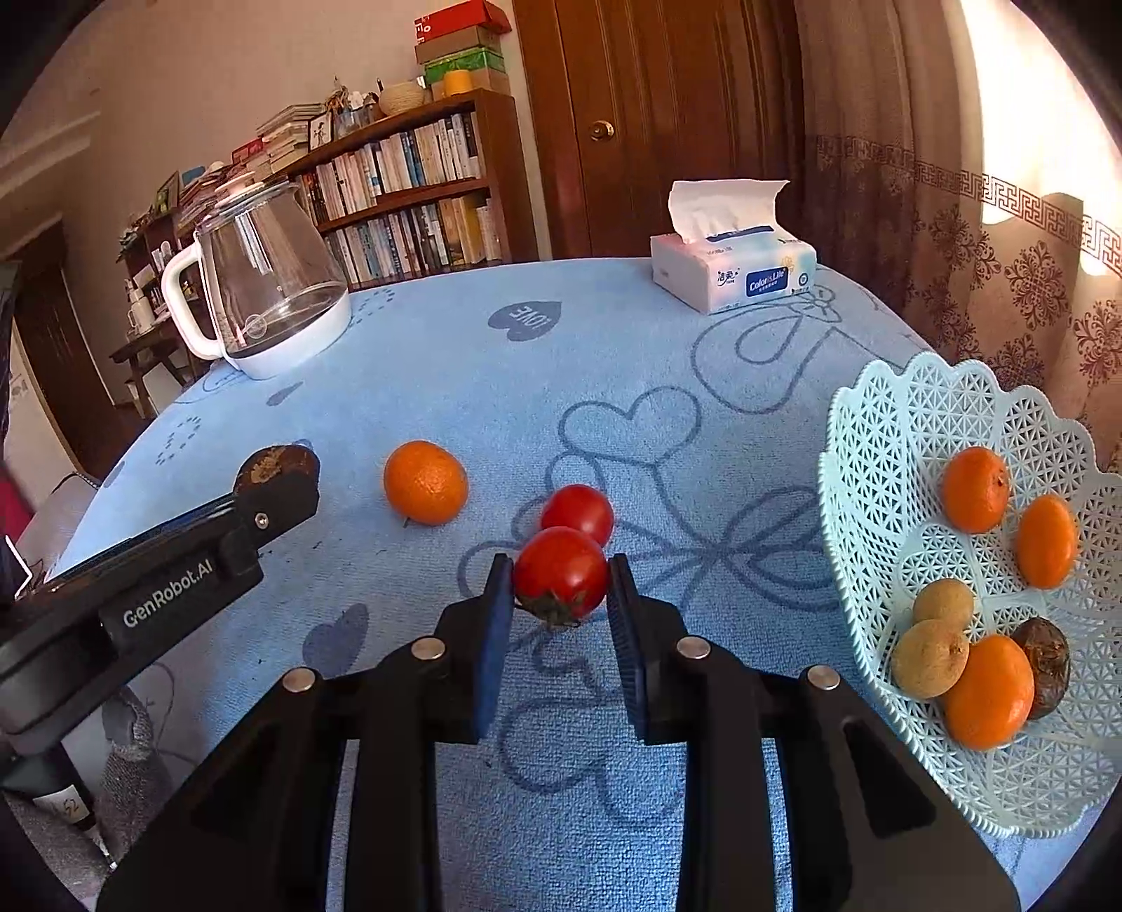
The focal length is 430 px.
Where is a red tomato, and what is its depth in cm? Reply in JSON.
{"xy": [582, 508], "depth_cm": 16.0}
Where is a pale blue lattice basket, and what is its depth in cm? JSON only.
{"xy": [894, 432], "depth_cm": 15.4}
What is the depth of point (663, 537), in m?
0.170
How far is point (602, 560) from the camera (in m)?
0.114
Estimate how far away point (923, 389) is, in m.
0.153
